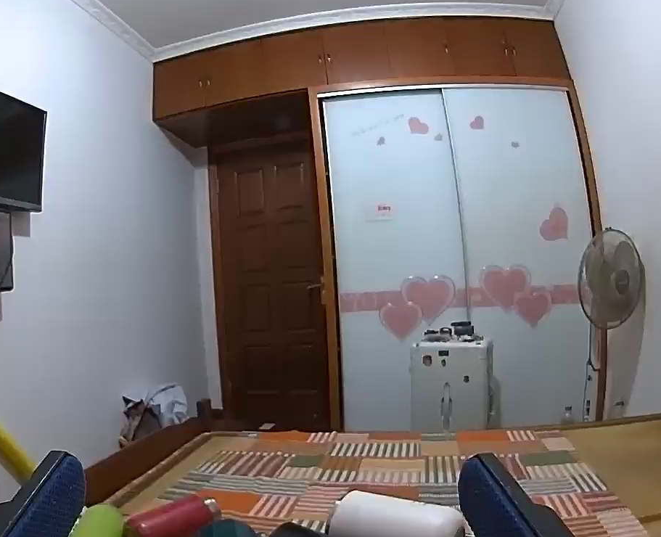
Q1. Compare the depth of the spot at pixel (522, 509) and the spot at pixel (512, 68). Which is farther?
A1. The spot at pixel (512, 68) is the farther one.

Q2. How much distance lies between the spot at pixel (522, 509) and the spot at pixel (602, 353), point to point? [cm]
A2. About 234 cm apart.

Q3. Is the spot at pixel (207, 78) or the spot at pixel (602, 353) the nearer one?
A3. The spot at pixel (602, 353).

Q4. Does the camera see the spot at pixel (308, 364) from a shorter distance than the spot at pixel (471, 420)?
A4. No

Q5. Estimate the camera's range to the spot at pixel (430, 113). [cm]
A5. The depth is 239 cm.

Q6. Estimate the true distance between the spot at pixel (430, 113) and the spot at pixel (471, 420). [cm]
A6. I get 163 cm.

